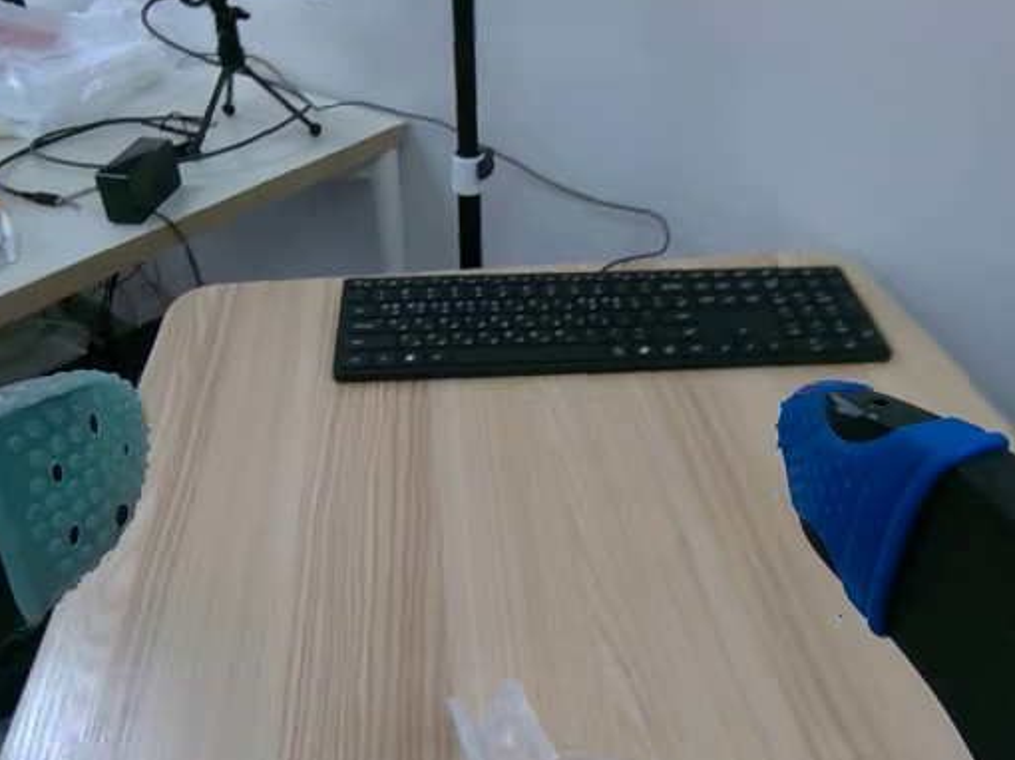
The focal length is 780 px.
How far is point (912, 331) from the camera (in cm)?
62.1
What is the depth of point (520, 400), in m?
0.542
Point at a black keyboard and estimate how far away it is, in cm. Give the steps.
Location: (604, 319)
Opposite edges: (335, 330), (868, 310)
Apparent size = √((868 − 335)² + (330 − 310)²) = 533 px
Physical size ≈ 41.4 cm
Distance = focal length × physical size / apparent size = 780 × 41.4 / 533 = 60.6 cm
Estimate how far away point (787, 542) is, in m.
0.449
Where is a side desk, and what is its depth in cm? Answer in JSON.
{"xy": [295, 158], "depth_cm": 84.6}
